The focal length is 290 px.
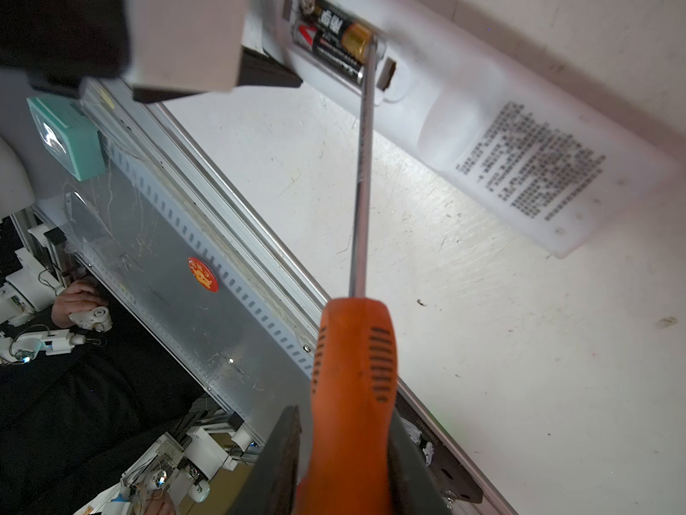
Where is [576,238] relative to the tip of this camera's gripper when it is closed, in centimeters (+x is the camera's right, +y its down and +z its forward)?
(10.4, -5.8, 3.2)

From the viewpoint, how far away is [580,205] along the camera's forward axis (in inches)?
4.67

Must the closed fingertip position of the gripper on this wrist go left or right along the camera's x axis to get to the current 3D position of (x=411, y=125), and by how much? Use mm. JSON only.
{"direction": "right", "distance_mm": 34}

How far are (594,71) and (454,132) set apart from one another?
0.051 metres

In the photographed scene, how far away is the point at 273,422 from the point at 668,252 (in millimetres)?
565

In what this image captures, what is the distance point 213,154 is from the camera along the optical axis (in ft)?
0.788

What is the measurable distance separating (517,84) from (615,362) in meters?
0.156

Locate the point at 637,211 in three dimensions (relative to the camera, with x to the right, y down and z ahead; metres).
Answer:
(0.126, -0.018, 0.125)

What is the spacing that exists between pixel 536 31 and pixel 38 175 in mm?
684

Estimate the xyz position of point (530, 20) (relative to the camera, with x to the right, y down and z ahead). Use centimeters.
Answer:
(7.1, -8.4, 11.0)

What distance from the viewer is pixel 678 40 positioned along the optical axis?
0.318 feet

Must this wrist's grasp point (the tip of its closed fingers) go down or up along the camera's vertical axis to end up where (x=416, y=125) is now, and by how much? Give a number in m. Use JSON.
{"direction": "up", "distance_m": 0.107}

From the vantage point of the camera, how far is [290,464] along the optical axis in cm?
7.3

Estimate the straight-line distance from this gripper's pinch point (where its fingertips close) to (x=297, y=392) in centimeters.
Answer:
33.9

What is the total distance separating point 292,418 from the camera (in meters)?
0.085

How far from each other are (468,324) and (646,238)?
0.330 ft

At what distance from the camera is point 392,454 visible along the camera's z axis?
0.072 m

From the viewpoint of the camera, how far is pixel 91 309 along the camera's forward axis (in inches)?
28.80

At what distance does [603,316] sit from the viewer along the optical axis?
154mm

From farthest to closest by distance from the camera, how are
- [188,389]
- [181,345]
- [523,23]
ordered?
[188,389] > [181,345] > [523,23]

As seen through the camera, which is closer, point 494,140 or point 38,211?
point 494,140

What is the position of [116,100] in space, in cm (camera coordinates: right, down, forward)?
(-21.1, -13.7, 26.5)

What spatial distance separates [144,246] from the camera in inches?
15.93

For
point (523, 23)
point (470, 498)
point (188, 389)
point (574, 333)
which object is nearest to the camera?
point (523, 23)

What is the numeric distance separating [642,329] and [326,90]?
0.197 meters

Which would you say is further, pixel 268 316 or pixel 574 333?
pixel 268 316

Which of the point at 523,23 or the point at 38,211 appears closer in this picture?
the point at 523,23
